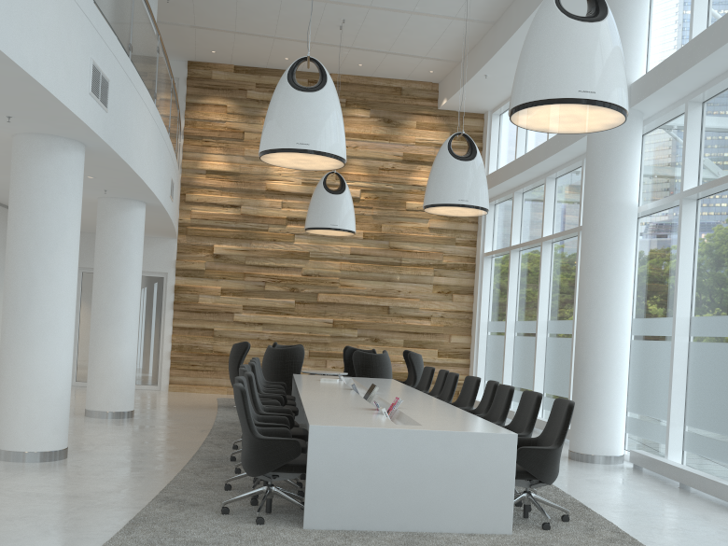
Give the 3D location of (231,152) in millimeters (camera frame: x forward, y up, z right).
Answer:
(17154, 2431, -2679)

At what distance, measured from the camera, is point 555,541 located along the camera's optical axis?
567 centimetres

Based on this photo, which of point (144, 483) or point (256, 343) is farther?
point (256, 343)

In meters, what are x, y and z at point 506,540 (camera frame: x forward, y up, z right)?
(5.61, -1.86, 0.99)

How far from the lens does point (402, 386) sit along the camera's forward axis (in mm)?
10621

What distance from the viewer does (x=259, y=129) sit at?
679 inches

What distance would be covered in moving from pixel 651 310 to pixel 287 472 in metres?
6.03

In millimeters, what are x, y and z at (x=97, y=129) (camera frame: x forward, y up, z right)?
(7884, 1324, -2469)

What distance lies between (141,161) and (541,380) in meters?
7.46

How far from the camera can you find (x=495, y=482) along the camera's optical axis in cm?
583

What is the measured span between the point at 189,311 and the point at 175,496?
10.6 meters

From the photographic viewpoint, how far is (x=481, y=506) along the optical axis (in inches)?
229

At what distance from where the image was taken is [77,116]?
725 centimetres

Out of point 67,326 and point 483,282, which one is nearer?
point 67,326

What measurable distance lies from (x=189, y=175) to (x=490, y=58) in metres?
6.57

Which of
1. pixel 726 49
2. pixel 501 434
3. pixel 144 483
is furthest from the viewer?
pixel 726 49

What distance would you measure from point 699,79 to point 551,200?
17.3 ft

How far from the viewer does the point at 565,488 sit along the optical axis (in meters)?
7.90

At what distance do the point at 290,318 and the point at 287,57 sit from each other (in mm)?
5152

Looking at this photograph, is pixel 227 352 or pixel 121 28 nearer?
pixel 121 28

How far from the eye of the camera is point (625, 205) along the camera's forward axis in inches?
392

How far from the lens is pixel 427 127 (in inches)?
688

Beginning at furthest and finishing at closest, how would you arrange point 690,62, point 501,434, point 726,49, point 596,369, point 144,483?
point 596,369 > point 690,62 > point 726,49 > point 144,483 > point 501,434
